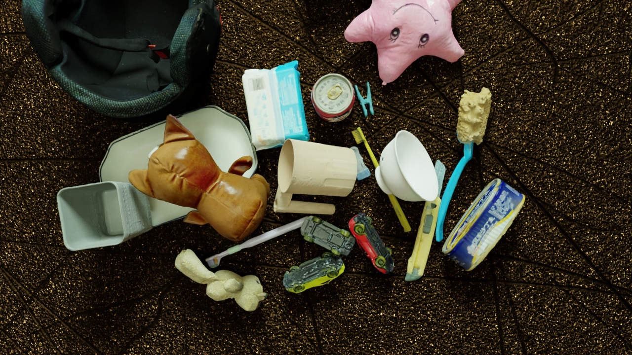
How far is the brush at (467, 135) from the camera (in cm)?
72.0
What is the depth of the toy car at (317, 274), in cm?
74.5
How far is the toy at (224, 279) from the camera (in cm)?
73.5
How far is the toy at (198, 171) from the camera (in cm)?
68.1
